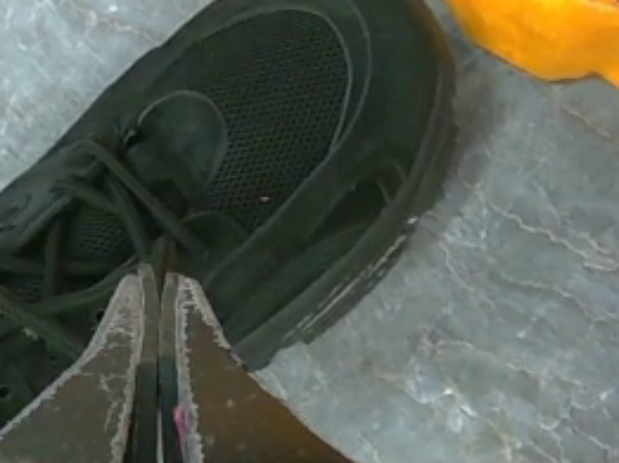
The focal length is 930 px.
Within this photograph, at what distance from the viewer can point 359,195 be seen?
260mm

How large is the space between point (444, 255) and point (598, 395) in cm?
5.9

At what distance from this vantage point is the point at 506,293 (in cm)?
29.5

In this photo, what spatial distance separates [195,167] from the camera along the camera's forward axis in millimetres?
247

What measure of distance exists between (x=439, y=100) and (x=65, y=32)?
0.16m

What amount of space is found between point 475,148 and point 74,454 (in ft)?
0.78

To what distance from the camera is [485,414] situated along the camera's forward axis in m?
0.29

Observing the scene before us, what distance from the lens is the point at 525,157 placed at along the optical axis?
29.6cm

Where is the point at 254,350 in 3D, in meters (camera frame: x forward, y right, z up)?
(0.286, -0.017, -0.036)

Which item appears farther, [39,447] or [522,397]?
[522,397]

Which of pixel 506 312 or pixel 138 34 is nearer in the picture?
pixel 506 312

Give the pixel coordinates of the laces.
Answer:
(17, 278)

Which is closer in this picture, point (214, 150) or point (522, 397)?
point (214, 150)

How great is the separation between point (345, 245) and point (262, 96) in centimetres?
5.0

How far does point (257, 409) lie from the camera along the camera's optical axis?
94 millimetres

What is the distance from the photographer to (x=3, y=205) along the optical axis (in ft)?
0.88

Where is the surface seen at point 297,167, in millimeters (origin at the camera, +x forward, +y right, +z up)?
(247, -4, 17)

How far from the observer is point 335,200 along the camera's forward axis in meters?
0.25
